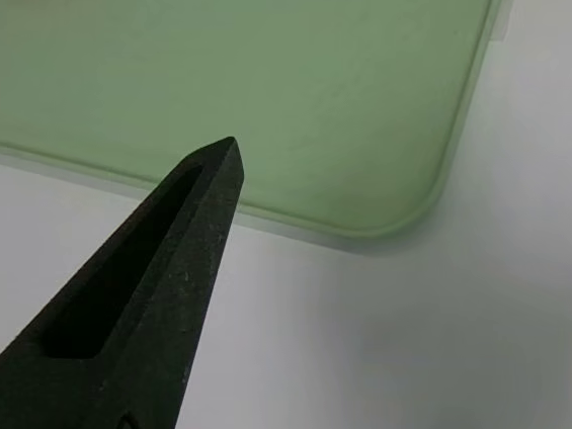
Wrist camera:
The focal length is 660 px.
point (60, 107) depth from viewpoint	0.36 metres
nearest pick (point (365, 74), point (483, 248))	point (483, 248)
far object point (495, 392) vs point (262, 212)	point (262, 212)
